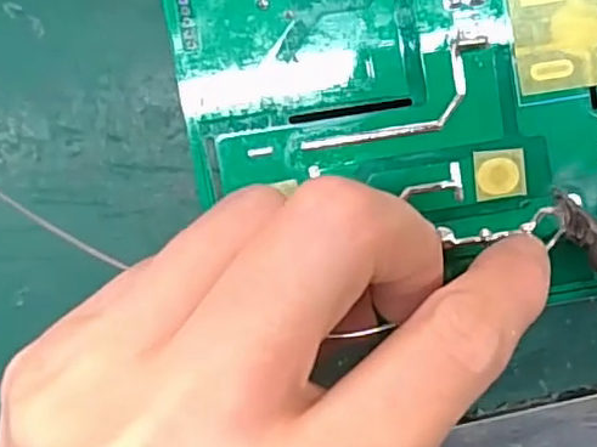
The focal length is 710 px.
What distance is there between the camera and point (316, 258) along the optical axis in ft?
0.355

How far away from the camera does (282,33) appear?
0.166 meters

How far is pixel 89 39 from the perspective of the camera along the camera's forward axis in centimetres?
19.4

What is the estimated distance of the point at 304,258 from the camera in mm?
108

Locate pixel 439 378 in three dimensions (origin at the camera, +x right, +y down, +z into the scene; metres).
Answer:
(0.023, 0.025, 0.114)

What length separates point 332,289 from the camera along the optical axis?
11.0cm

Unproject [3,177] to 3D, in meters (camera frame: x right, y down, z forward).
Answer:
(-0.073, -0.012, 0.202)

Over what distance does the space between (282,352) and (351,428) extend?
0.050ft

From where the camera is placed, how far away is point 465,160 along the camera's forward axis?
6.46 inches

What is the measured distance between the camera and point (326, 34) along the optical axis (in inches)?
6.47

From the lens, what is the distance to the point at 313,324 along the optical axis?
110 mm

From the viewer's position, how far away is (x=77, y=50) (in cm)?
19.5

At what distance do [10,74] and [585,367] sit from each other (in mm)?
170

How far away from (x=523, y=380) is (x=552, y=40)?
92 millimetres

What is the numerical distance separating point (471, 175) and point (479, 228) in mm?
13

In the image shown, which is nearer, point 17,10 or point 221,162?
point 221,162

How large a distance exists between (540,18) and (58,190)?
130 mm

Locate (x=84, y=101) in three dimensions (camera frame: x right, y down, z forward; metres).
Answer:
(-0.053, -0.032, 0.196)

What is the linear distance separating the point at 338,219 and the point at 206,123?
0.225ft
